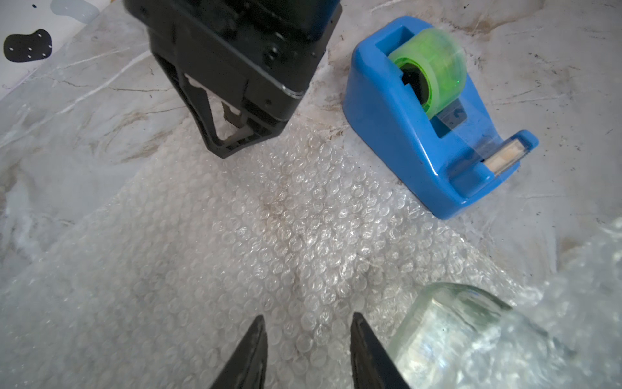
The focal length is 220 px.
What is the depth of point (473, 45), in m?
0.188
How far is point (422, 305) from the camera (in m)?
0.134
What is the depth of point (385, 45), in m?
0.137
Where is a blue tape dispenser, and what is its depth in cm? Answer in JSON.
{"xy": [448, 154], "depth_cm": 12.7}
